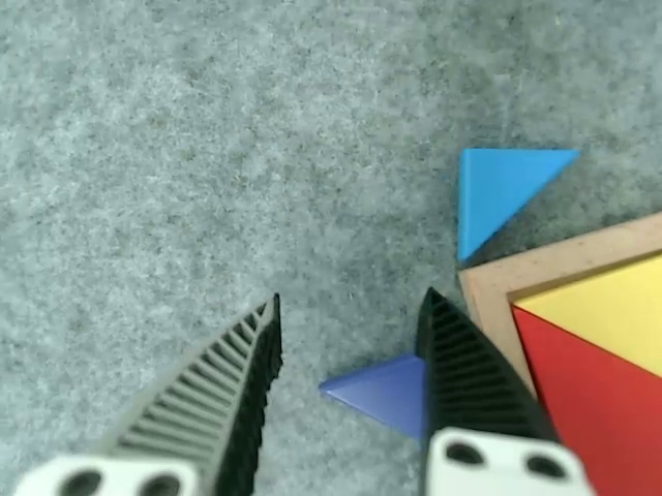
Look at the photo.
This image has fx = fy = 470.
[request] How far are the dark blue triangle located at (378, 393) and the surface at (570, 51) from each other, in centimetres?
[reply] Somewhere around 13 centimetres.
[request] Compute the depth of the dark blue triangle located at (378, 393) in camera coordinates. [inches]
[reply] The dark blue triangle located at (378, 393) sits about 6 inches away.
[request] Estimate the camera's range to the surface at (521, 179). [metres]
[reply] Somewhere near 0.14 metres.
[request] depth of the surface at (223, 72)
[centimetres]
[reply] Roughly 17 centimetres.
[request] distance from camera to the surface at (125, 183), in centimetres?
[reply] I'd estimate 17 centimetres.
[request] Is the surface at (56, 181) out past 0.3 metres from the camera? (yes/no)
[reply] no
